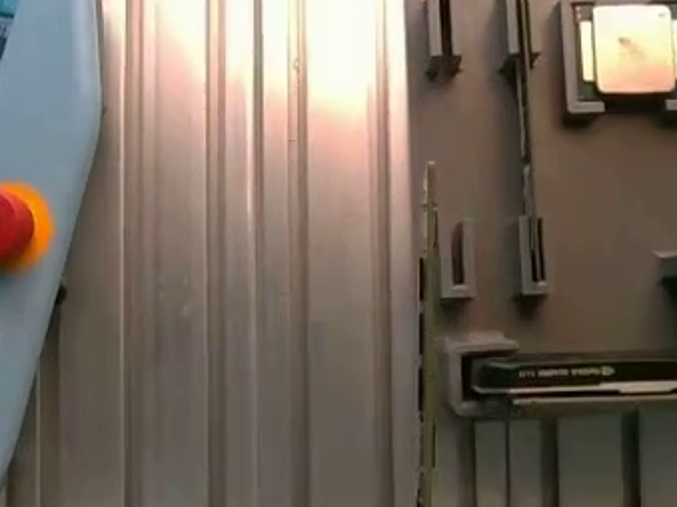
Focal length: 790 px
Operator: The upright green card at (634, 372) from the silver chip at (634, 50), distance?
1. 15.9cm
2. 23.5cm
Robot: 1
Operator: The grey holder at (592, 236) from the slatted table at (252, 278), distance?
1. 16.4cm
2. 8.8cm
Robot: 1
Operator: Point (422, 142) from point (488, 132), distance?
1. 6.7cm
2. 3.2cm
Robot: 2
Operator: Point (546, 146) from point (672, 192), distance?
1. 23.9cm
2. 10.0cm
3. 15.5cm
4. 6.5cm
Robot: 4
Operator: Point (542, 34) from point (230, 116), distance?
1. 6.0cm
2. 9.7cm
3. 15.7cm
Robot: 3
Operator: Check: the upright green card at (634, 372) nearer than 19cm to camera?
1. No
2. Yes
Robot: 1
